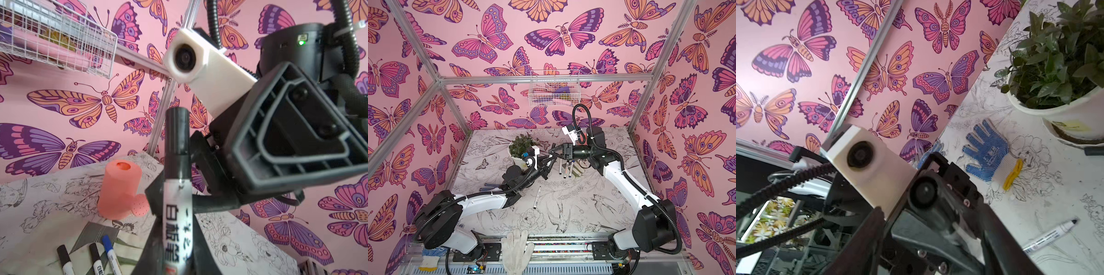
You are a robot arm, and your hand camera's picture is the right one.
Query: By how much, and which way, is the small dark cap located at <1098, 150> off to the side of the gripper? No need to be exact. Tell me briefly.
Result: Close to 11 inches right.
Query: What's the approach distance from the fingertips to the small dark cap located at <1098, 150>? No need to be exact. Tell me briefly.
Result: Still 7 inches.
